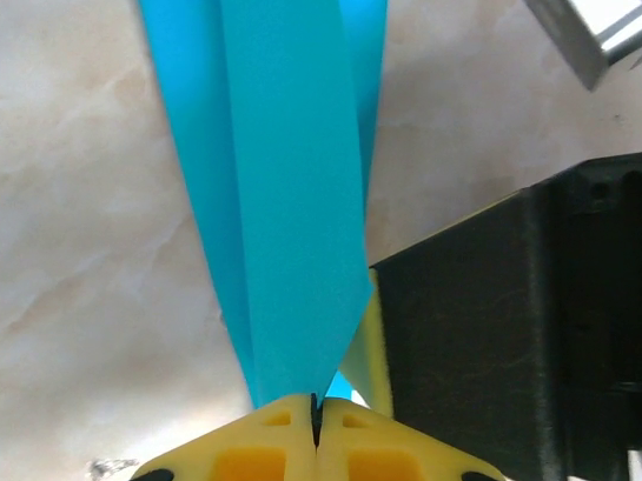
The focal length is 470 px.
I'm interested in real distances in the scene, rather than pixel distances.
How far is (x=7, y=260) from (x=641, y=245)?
14.0 centimetres

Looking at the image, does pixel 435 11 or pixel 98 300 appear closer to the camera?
pixel 98 300

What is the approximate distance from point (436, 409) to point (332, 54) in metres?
0.09

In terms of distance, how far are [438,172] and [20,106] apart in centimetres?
11.9

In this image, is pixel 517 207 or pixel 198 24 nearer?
pixel 517 207

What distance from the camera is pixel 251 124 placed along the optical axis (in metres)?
0.12

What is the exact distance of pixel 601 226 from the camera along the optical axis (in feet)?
0.28

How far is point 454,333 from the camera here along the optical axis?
0.09m

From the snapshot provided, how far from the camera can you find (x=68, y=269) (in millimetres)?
119

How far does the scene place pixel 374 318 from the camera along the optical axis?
101mm

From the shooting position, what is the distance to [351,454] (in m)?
0.07

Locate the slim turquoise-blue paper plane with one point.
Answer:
[280, 179]

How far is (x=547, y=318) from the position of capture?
0.09m

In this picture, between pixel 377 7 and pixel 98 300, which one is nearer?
pixel 98 300

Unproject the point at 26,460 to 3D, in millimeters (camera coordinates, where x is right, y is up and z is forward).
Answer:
(-76, -57, 116)

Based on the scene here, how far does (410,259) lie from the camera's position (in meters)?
0.10

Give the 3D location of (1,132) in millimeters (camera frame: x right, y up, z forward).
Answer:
(-80, 27, 114)

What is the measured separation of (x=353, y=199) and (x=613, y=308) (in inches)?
2.52
